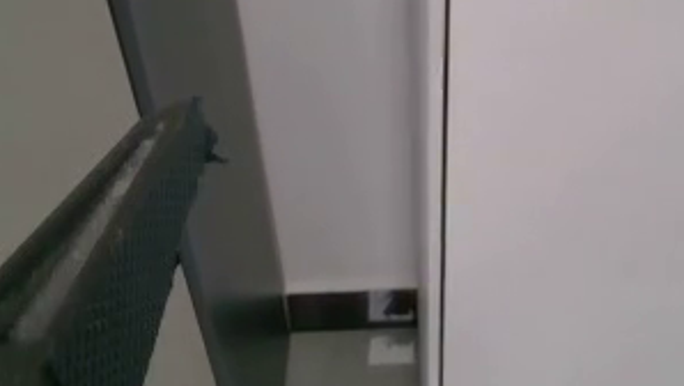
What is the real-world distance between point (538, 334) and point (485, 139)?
191 mm

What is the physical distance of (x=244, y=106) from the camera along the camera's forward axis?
0.64 m

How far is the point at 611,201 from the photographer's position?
44.4 cm

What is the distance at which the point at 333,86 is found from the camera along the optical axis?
2.188ft

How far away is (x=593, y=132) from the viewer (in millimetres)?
407

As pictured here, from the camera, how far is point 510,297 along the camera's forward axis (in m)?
0.51

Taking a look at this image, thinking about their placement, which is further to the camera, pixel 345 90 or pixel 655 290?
pixel 345 90

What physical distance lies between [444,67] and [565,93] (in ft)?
0.23

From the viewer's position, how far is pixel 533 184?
43.5 centimetres

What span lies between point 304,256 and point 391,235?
9.7 cm

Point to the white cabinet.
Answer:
(620, 141)

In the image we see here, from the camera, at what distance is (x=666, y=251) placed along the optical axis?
0.47 m

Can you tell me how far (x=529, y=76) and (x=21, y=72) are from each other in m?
0.26

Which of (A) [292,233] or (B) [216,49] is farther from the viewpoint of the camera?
(A) [292,233]

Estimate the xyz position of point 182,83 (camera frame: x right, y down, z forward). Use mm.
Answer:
(-93, -65, 455)

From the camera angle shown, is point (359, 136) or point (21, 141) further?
point (359, 136)

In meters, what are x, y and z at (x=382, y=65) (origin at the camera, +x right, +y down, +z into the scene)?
(0.036, -0.112, 0.650)

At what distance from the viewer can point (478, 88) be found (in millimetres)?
389
